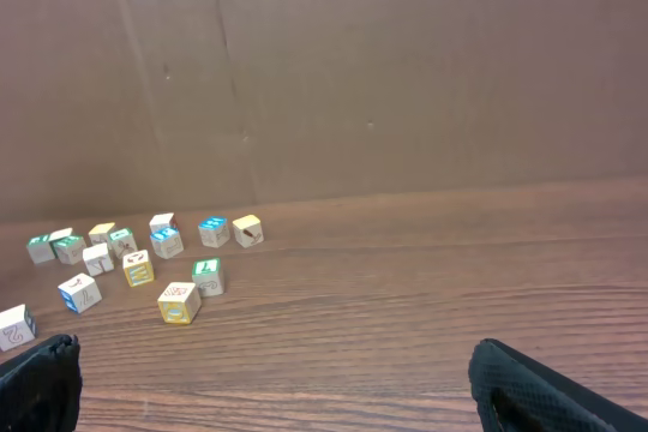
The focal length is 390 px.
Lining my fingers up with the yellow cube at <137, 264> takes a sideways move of 0.18 metres left.
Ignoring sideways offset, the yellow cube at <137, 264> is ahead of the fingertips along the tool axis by 0.33 metres.
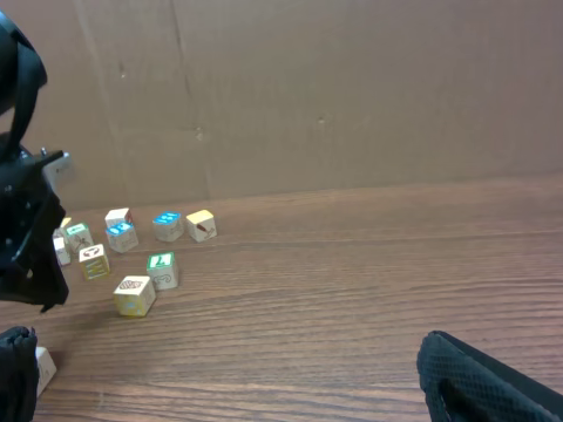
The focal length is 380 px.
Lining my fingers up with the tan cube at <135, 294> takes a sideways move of 0.11 metres left.
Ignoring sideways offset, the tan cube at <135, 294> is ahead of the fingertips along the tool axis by 0.24 metres.
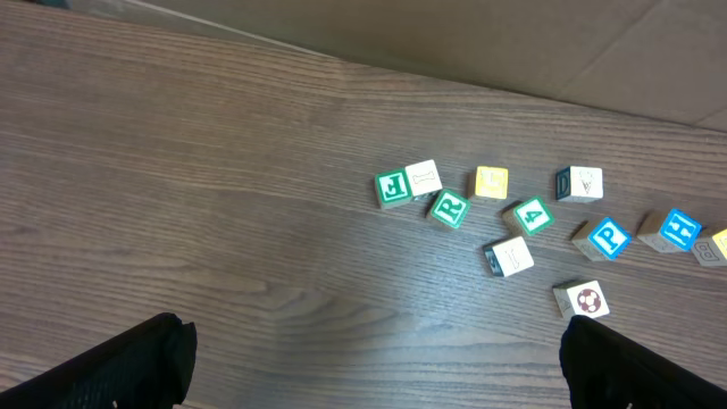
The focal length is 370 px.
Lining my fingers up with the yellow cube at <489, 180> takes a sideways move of 0.12 metres right.
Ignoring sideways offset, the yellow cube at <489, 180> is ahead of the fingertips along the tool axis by 0.26 metres.
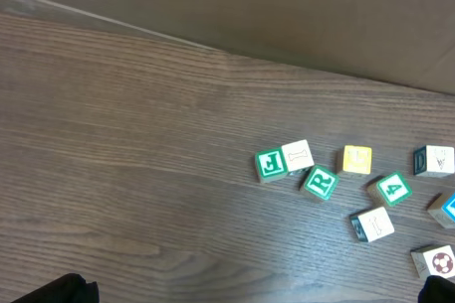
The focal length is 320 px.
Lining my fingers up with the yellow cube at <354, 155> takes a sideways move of 0.12 metres right.
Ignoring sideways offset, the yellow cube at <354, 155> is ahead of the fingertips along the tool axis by 0.26 metres.
